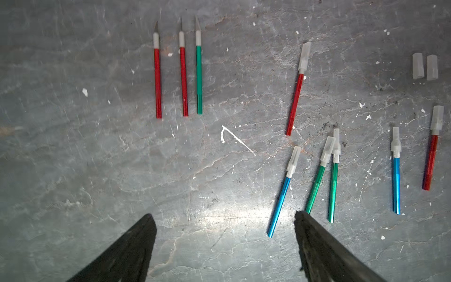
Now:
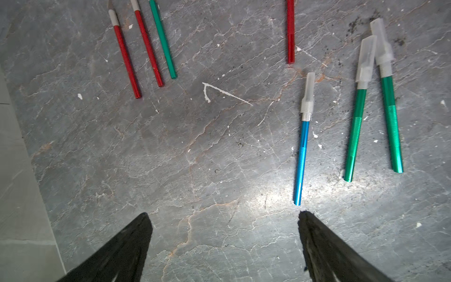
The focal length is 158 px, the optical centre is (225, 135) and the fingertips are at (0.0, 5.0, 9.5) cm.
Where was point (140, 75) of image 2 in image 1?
[166, 99]
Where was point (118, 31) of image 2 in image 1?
[157, 53]
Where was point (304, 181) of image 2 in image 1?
[278, 219]
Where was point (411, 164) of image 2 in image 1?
[337, 218]
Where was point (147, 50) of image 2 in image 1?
[181, 81]
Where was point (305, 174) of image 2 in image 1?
[280, 214]
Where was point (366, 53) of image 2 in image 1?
[329, 145]
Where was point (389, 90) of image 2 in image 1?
[335, 171]
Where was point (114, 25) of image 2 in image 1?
[155, 48]
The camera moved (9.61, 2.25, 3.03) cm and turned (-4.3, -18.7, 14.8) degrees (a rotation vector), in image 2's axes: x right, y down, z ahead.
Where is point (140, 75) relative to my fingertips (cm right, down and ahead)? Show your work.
In image 1: (166, 99)
Lens distortion: small
With the camera's turn undone = (166, 99) rotated by (4.3, 18.7, -14.8) degrees = (211, 98)
Disparity in x = 211 - 140 = 71 px
Pixels from centre = 211 - 225 = -14 px
Depth = (focal length * move right - pixels from centre * move ahead) / disparity = (158 * 9.61 - (-14) * 3.03) / 71 = (1518.38 - (-42.42)) / 71 = 1560.8 / 71 = 22.0 cm
Right of the camera ≈ -11.7 cm
Down from the camera ≈ -7.7 cm
From the fingertips = (right, down, depth) - fingertips = (-11.7, -7.7, 22.0) - (0.0, 5.0, 9.5) = (-11.7, -12.7, 12.5) cm
Between the fingers? no
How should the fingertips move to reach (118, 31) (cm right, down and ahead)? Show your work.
In image 1: (157, 53)
Lens distortion: small
With the camera's turn undone = (157, 53) rotated by (4.3, 18.7, -14.8) degrees = (192, 59)
Disparity in x = 192 - 118 = 74 px
Pixels from centre = 192 - 225 = -33 px
Depth = (focal length * move right - pixels from centre * move ahead) / disparity = (158 * 9.61 - (-33) * 3.03) / 74 = (1518.38 - (-99.99)) / 74 = 1618.37 / 74 = 21.9 cm
Right of the camera ≈ -14.9 cm
Down from the camera ≈ -13.4 cm
From the fingertips = (right, down, depth) - fingertips = (-14.9, -13.4, 21.9) - (0.0, 5.0, 9.5) = (-14.9, -18.4, 12.4) cm
Between the fingers? no
